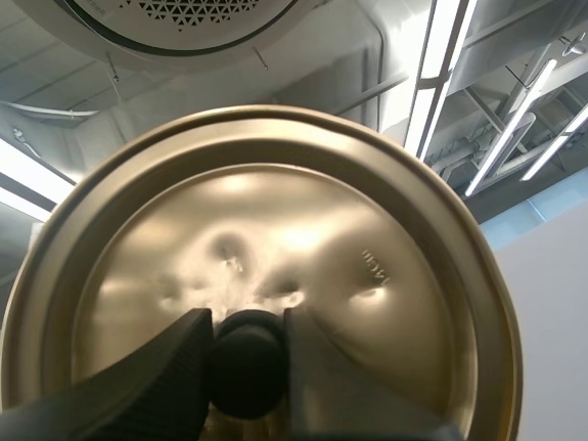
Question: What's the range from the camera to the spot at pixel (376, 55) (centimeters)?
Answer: Approx. 111.9 cm

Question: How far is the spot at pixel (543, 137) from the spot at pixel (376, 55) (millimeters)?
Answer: Approx. 1294 mm

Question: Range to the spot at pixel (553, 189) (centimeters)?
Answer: Approx. 219.2 cm

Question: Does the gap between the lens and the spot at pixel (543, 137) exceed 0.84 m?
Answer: Yes

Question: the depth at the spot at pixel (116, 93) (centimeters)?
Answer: Approx. 119.8 cm

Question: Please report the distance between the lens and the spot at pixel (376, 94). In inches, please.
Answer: Approx. 48.3 in

